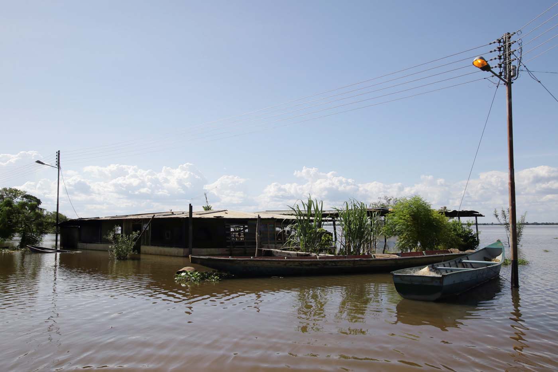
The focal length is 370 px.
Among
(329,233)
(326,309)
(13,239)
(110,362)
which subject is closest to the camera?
(110,362)

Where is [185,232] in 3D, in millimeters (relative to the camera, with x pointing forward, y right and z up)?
(23406, -5868, -2928)

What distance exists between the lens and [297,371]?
16.7 feet

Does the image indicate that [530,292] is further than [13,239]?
No

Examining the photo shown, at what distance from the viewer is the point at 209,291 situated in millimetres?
10445

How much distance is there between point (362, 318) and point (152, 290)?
20.6 ft

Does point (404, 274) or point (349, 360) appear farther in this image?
point (404, 274)

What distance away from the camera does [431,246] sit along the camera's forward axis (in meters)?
17.4

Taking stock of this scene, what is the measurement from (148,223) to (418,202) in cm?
1560

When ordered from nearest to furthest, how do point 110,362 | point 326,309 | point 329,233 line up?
point 110,362 < point 326,309 < point 329,233

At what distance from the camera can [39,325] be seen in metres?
7.22

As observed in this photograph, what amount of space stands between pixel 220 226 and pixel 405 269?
48.5ft

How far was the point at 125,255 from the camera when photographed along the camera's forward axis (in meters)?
19.9

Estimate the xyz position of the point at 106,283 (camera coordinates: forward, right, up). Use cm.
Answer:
(1216, -565, -319)

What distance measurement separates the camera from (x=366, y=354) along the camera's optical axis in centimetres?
568

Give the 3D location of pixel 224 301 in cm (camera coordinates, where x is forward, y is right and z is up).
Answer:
(923, -136, -288)

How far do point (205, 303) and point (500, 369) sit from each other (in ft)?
20.4

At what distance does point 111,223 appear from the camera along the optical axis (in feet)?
89.2

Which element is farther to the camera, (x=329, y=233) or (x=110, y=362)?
(x=329, y=233)

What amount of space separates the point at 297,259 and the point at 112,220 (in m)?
18.0

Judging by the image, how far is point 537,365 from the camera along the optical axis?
531cm

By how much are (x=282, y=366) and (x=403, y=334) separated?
258 centimetres

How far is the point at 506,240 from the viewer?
34.2m
